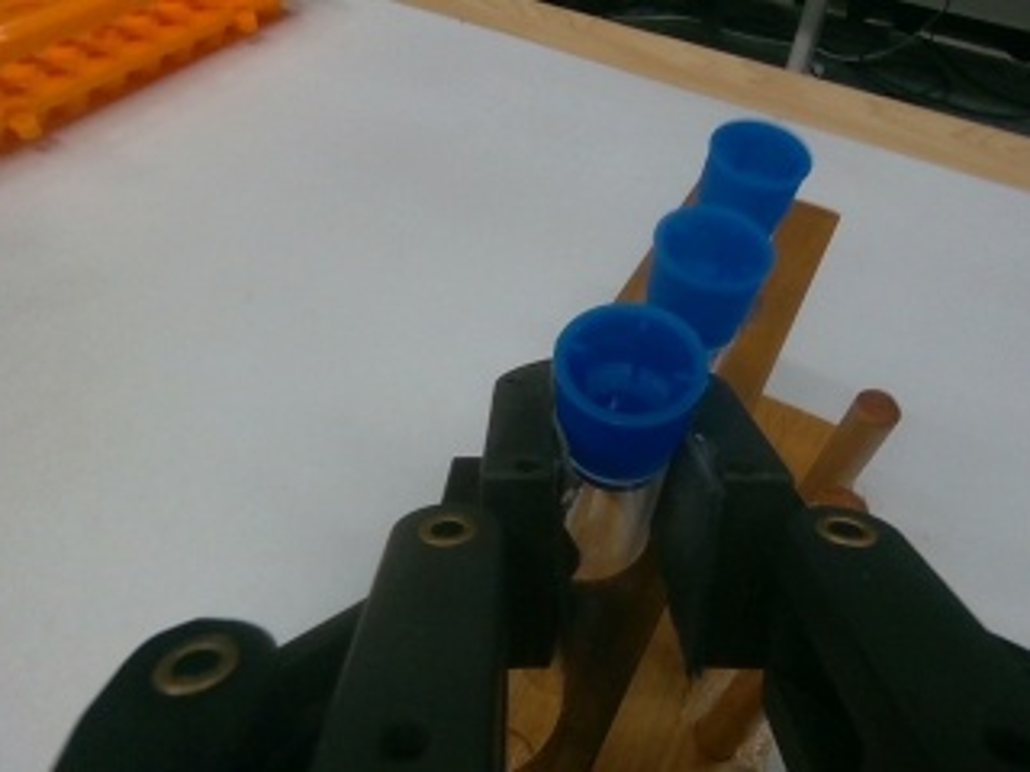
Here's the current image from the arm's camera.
The real-world width of the blue cap @ x=629, y=361 is close to 16 millimetres.
The camera sees the blue cap @ x=629, y=361 at a depth of 84 millimetres.
